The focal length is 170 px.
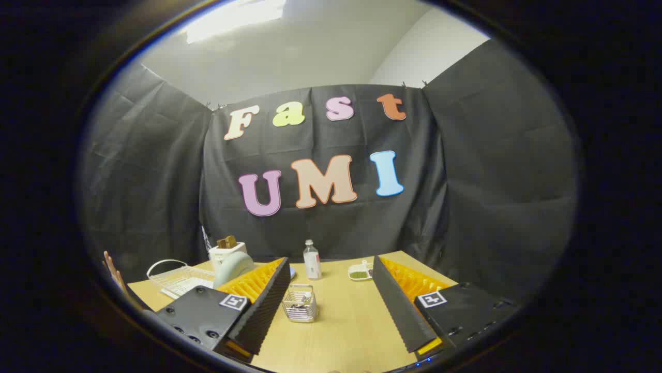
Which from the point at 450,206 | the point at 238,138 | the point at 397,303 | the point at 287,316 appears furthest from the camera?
the point at 238,138

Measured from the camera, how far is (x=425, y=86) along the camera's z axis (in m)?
0.991

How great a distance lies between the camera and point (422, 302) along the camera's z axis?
0.061m

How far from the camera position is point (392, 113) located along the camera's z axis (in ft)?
3.411

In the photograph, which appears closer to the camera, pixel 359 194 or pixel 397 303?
pixel 397 303

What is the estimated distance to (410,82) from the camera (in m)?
1.219

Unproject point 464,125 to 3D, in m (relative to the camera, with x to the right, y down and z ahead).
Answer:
(0.783, -0.478, 0.731)

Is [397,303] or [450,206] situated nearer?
[397,303]

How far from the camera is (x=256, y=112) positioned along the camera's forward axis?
105.5 cm

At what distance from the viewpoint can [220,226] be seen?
0.913 meters

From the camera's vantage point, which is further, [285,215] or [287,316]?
[285,215]

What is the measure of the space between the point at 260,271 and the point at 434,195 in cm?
103.2

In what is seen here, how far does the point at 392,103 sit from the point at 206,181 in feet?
4.833

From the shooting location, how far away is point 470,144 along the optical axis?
2.327 ft

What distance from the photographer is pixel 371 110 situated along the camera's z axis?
3.426 feet

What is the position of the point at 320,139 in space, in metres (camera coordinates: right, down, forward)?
(-0.102, -0.391, 1.026)

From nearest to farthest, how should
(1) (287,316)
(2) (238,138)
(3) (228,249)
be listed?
(1) (287,316) → (3) (228,249) → (2) (238,138)

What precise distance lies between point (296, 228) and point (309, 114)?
34.44 inches

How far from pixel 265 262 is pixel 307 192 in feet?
1.937

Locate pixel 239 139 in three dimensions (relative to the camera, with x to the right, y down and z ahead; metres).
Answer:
(-0.696, -0.446, 1.019)

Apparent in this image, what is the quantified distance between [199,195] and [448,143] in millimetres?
1699

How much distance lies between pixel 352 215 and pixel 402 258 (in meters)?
0.395

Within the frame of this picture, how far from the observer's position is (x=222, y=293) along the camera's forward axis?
64mm
